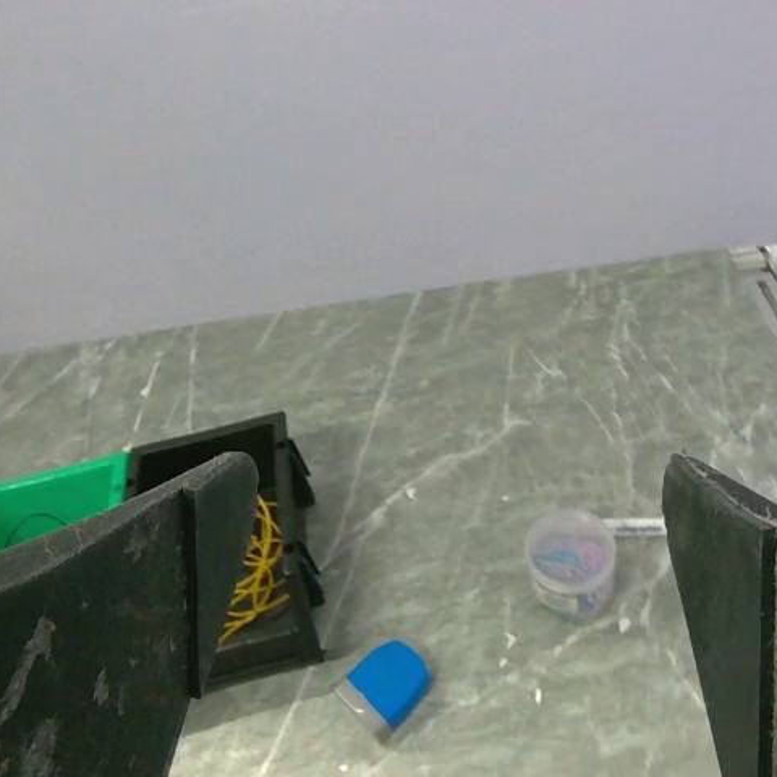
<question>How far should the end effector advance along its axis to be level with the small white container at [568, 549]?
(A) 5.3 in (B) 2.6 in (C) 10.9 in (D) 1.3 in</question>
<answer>(A) 5.3 in</answer>
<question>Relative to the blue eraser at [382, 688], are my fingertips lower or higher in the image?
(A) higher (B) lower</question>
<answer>(A) higher</answer>
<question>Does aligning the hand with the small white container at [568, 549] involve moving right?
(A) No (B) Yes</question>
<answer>(B) Yes</answer>
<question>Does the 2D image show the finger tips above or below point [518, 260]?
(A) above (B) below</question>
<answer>(B) below</answer>
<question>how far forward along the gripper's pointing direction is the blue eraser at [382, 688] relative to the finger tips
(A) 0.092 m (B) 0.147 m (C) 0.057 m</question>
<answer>(C) 0.057 m</answer>
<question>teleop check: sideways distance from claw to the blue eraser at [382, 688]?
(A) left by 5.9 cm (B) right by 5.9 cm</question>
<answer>(A) left by 5.9 cm</answer>
